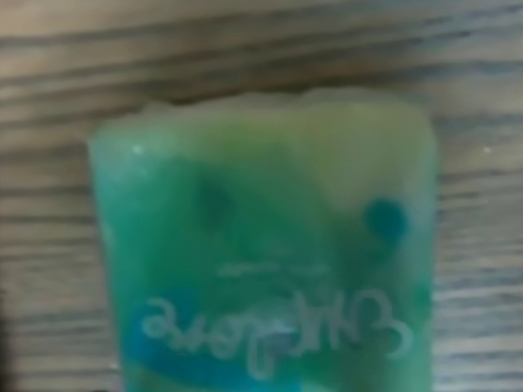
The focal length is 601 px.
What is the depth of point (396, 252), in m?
0.089
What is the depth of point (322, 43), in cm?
10.9
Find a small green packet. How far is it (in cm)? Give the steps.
Location: (261, 287)
Opposite edges: (114, 319), (431, 300)
Size in pixels = √((431 - 114)² + (319 - 300)²) = 318 px
True size ≈ 5.0 cm
Distance from the camera = focal length × true size / size in pixels = 601 × 5.0 / 318 = 9.4 cm
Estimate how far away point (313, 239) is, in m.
0.088
